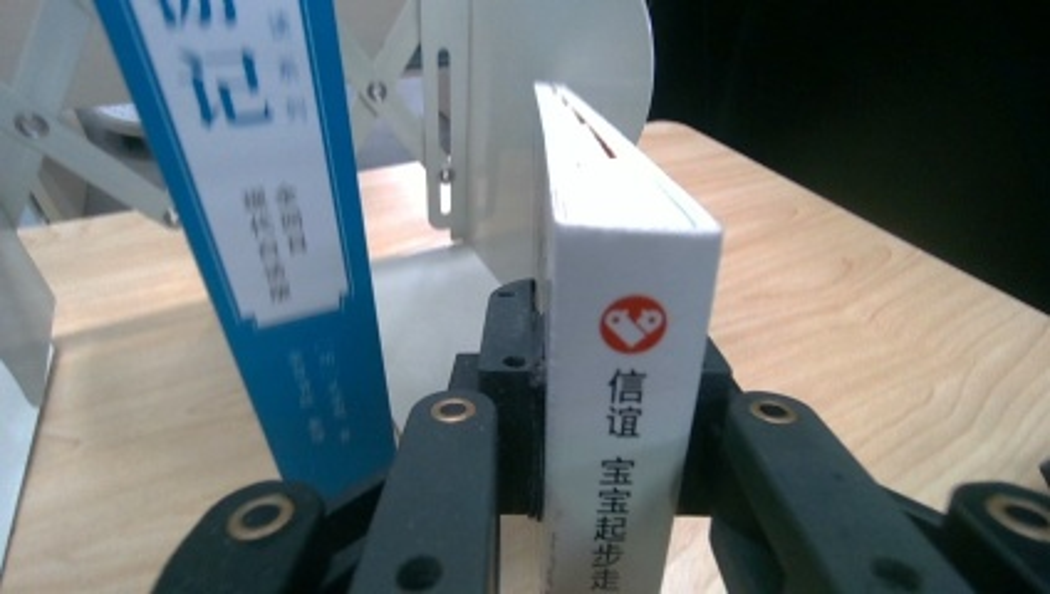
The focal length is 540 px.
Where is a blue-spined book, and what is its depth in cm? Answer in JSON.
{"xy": [231, 68], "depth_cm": 7.3}
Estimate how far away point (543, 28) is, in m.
0.21
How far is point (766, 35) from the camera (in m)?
1.25
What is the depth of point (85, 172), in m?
0.23
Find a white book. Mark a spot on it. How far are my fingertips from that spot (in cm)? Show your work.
Where the fingertips would meet: at (572, 332), depth ≈ 11.4 cm
White book: at (632, 238), depth ≈ 5.9 cm
Ahead = object depth - fingertip depth = 5.9 - 11.4 = -5.5 cm
Right of the fingertips ≈ 0.2 cm
Down from the fingertips ≈ -1.4 cm
Straight-line distance = √(ahead² + right² + down²) = √((-5.5)² + 0.2² + (-1.4)²) = 5.7 cm
